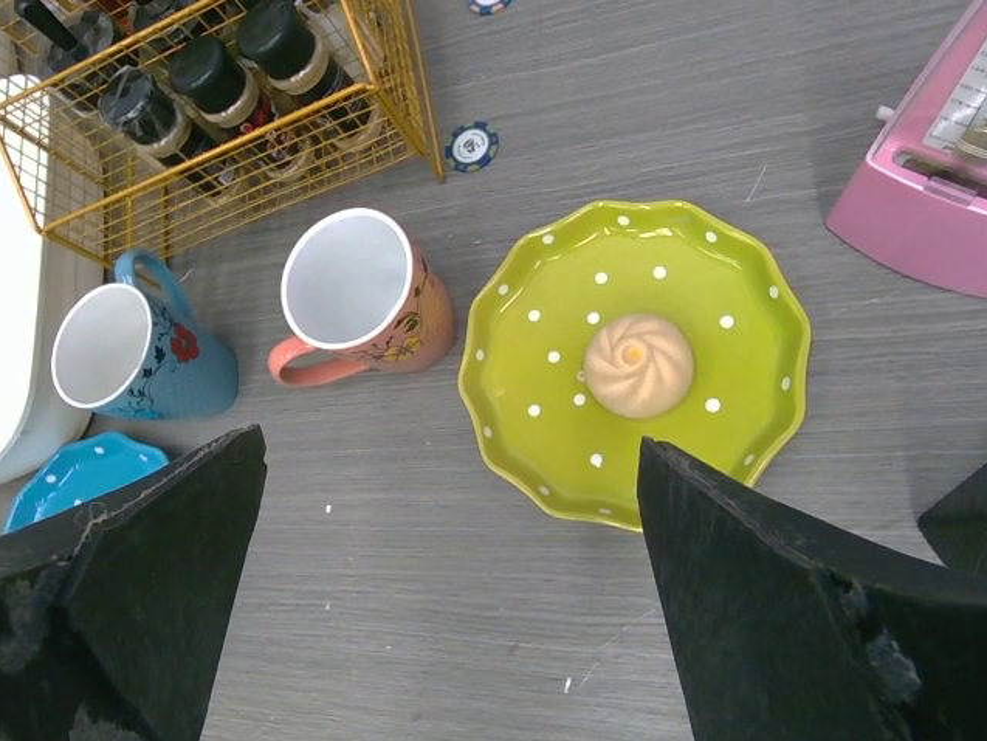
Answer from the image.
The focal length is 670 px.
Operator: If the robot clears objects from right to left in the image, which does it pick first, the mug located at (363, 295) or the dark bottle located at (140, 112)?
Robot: The mug.
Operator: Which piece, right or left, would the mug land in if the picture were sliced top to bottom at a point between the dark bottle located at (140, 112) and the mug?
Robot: Right.
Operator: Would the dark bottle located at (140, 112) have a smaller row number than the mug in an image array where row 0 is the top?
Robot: Yes.
